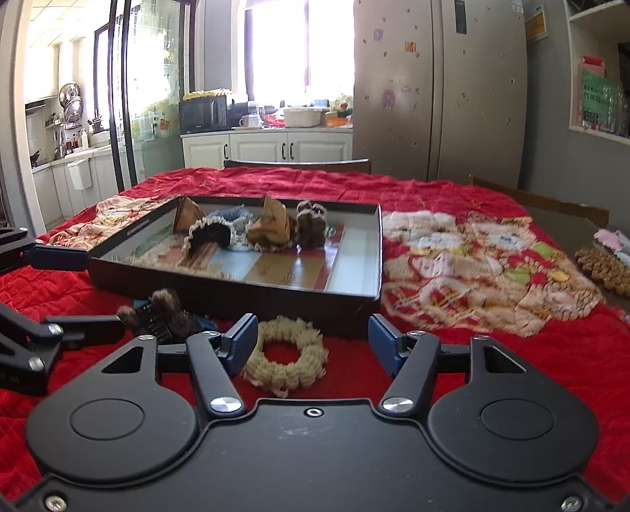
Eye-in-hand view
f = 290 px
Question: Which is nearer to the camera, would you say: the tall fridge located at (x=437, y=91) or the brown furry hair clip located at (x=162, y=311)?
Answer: The brown furry hair clip

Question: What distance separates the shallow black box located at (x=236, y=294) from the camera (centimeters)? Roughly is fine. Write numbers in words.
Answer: Twenty-three centimetres

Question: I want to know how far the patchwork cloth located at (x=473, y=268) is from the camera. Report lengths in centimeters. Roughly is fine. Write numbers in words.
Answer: Thirty-one centimetres

